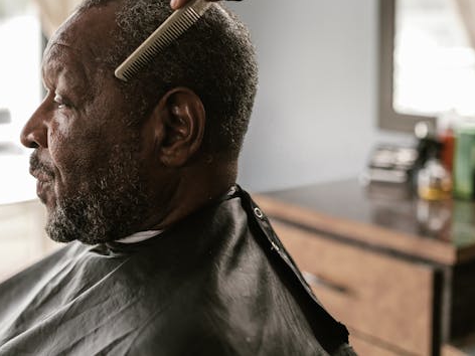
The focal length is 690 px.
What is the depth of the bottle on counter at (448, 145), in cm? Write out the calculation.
Edge pixels: (450, 109), (447, 170)
Actual span ≈ 20.1 cm
Span in the image = √((450 − 447)² + (170 − 109)²) = 61 px
Distance = focal length × actual span / span in the image = 690 × 20.1 / 61 = 227.4 cm
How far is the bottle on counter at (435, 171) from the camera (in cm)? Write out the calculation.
Edge pixels: (432, 144), (438, 200)
Actual span ≈ 18.1 cm
Span in the image = √((438 − 432)² + (200 − 144)²) = 56 px
Distance = focal length × actual span / span in the image = 690 × 18.1 / 56 = 223.0 cm
